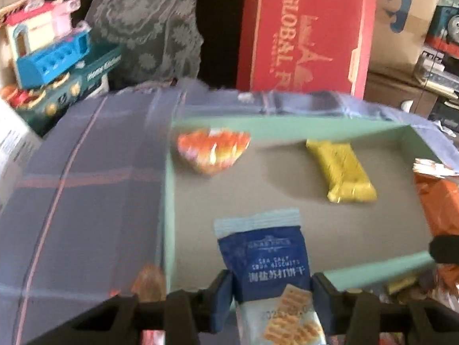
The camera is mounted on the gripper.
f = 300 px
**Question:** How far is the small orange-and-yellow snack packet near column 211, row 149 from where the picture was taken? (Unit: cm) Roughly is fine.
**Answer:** Roughly 33 centimetres.

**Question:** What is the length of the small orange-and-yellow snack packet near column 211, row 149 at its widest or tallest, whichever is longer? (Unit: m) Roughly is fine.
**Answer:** Looks like 0.08 metres.

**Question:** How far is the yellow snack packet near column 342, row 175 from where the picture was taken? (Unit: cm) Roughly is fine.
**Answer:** Around 38 centimetres.

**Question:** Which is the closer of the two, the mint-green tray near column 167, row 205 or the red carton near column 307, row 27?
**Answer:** The mint-green tray is nearer the lens.

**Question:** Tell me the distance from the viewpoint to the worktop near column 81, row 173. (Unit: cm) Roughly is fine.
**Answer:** About 35 centimetres from the camera.

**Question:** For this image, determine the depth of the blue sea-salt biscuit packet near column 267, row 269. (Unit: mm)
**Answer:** It's about 151 millimetres away.

